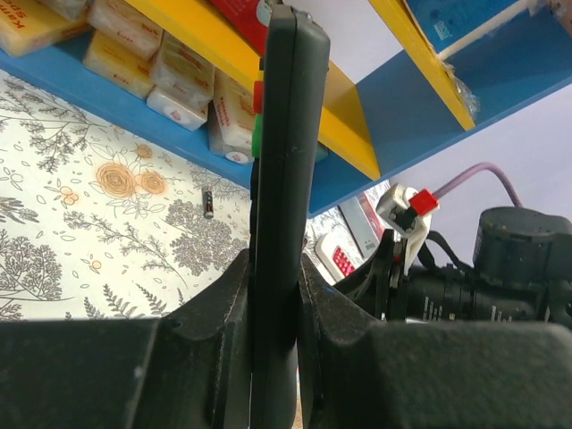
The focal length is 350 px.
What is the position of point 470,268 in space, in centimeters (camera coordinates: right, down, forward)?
(18.0, 4.8, 32.7)

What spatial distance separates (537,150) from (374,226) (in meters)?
0.451

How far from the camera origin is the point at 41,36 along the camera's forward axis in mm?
316

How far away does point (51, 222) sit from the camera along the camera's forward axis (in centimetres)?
28.9

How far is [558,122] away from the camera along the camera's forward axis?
30.01 inches

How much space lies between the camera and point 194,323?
0.243ft

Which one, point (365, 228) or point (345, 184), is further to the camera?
point (365, 228)

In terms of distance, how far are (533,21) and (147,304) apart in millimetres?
537

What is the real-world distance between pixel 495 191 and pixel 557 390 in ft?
3.050

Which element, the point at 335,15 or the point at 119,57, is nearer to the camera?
the point at 119,57

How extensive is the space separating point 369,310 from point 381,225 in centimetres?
37.2

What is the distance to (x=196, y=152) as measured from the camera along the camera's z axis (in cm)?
43.5

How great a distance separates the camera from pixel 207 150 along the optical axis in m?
0.451

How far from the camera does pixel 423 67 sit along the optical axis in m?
0.345

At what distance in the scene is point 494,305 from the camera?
1.000ft

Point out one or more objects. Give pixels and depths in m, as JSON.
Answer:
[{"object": "black remote", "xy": [284, 134], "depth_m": 0.074}]

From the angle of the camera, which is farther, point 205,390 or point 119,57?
point 119,57

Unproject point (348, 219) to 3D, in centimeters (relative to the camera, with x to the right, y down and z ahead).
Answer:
(13.3, 0.3, 67.4)
